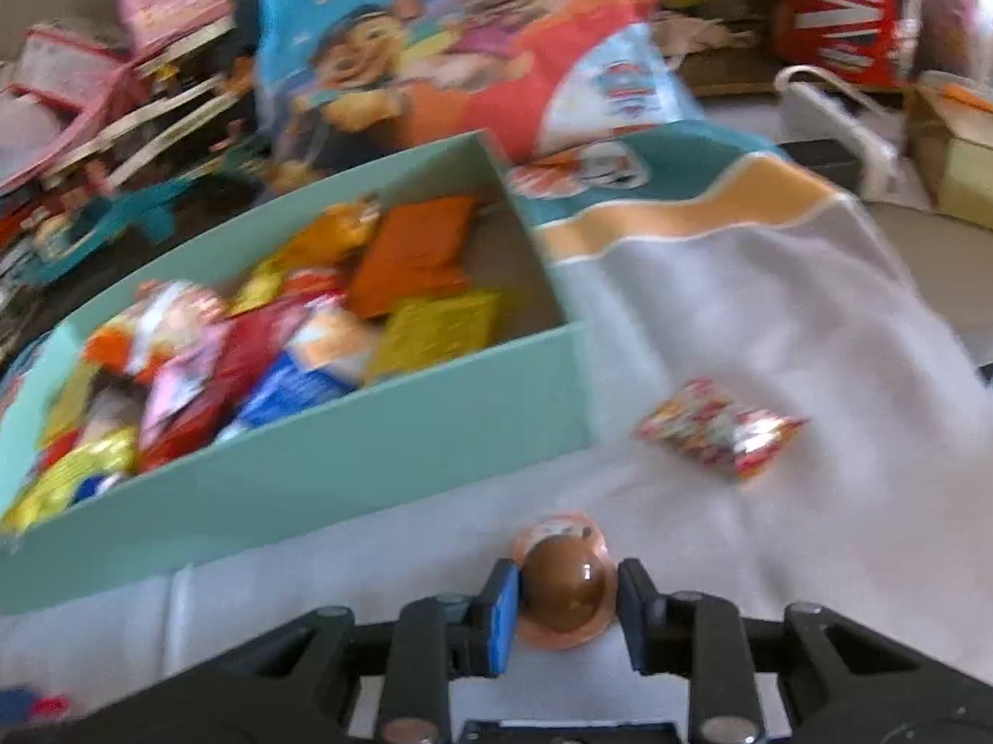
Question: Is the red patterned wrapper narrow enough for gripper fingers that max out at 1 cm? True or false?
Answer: False

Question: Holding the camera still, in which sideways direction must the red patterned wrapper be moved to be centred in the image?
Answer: Left

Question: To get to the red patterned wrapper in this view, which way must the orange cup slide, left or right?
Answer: Right

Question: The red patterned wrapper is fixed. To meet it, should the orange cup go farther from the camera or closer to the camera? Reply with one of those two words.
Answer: Farther

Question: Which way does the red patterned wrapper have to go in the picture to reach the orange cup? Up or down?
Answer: Down

